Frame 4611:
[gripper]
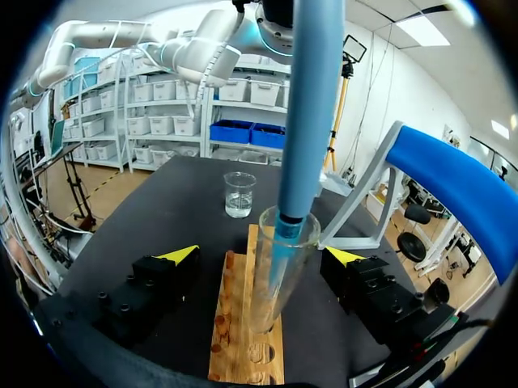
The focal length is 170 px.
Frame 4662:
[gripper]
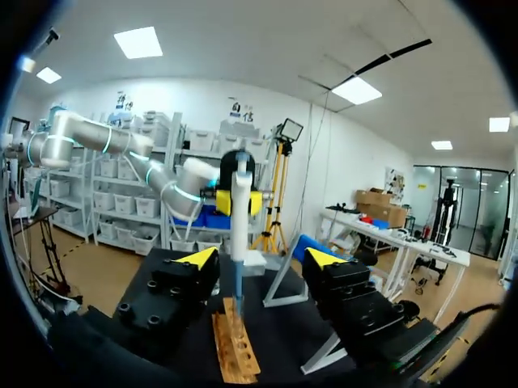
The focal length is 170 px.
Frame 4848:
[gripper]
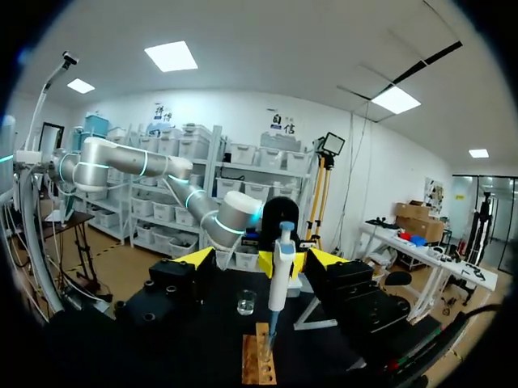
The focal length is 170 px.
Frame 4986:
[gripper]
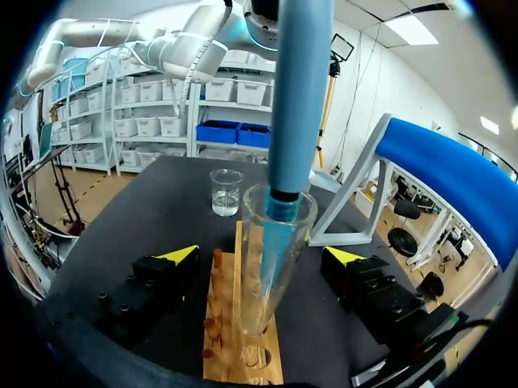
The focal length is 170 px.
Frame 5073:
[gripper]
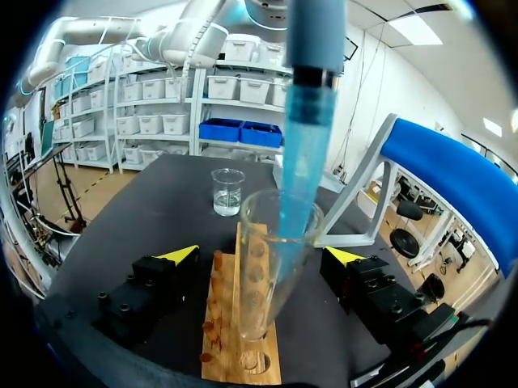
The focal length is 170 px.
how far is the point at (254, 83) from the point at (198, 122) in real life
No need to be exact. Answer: 0.7 m
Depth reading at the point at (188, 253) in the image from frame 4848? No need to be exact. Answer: 1.8 m
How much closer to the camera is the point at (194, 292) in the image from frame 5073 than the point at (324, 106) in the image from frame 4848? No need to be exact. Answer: 2.3 m
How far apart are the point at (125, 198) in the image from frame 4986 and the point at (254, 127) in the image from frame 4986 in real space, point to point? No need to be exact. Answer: 1.9 m
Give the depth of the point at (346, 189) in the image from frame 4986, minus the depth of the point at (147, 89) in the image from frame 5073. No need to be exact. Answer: -1.1 m
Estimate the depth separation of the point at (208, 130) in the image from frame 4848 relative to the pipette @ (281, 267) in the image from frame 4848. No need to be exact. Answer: 1.9 m
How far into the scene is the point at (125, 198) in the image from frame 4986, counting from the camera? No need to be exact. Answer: 0.3 m
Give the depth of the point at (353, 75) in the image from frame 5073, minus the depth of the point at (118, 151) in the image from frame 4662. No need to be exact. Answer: 1.3 m
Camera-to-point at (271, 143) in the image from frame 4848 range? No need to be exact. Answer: 2.4 m
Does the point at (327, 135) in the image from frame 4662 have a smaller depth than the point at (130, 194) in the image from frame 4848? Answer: no
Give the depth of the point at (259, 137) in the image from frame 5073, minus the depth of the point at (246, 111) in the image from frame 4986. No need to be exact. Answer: -0.4 m
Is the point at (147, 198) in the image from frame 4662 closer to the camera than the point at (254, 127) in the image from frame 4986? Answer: yes
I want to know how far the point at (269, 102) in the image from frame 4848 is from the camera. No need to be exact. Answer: 2.4 m
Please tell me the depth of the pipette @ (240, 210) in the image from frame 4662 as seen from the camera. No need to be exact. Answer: 0.2 m
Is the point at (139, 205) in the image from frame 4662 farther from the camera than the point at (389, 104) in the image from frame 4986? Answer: no
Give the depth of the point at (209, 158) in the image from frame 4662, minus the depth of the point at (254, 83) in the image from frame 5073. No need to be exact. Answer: 0.7 m
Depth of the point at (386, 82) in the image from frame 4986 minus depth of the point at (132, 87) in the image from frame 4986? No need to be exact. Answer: 0.6 m
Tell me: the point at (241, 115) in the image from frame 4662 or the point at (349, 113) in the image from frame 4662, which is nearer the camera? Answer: the point at (241, 115) in the image from frame 4662
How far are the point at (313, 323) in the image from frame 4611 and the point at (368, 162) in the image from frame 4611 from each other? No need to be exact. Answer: 2.8 m
